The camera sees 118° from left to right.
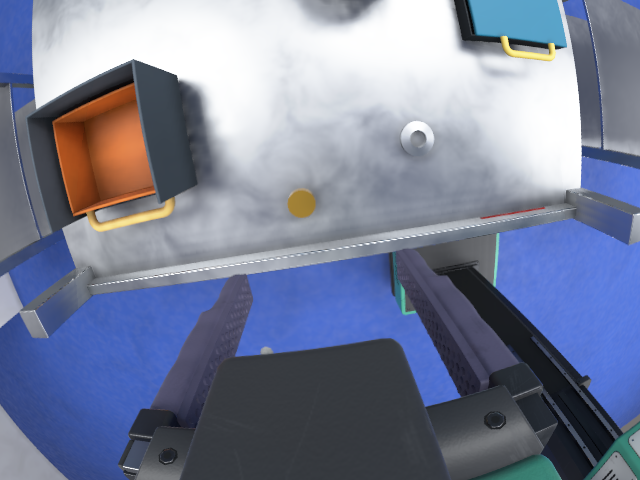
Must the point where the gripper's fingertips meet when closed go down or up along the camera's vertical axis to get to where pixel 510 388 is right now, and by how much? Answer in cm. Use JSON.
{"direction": "down", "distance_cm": 1.8}

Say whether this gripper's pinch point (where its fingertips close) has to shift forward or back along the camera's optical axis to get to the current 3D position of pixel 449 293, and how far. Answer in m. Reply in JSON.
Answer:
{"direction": "back", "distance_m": 0.055}

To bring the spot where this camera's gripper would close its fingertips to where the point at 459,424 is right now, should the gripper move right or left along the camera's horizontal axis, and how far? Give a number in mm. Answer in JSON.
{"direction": "right", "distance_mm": 26}

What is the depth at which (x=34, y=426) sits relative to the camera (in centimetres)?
183.5

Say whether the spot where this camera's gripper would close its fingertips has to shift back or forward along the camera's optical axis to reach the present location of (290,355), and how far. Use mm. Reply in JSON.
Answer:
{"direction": "back", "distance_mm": 120}

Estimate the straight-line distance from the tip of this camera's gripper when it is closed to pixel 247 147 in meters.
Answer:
0.19

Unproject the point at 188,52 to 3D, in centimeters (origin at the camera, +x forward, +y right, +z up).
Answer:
(25.9, -13.4, 19.1)

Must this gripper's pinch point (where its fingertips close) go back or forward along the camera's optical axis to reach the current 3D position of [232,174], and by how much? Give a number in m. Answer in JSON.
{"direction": "forward", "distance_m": 0.137}

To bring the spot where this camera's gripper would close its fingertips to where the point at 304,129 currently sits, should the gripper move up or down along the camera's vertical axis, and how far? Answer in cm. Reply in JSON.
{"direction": "up", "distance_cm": 12.8}

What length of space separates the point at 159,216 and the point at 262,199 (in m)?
0.11

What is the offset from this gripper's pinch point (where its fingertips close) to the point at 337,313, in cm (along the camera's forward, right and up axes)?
(119.8, 7.7, -30.9)

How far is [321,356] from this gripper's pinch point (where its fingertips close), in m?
0.12

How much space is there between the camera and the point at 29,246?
25.29 inches

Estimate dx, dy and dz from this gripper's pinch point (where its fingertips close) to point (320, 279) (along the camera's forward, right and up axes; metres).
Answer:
(1.138, 0.001, -0.147)

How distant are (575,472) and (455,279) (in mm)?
724

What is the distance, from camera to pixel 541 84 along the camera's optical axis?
274 mm

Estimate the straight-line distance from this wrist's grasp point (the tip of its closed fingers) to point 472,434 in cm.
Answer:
12.6

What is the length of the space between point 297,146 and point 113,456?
123.55 inches

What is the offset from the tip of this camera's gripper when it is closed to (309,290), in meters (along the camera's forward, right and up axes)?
(1.154, -0.046, -0.196)

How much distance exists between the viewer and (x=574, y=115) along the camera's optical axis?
28.5 cm
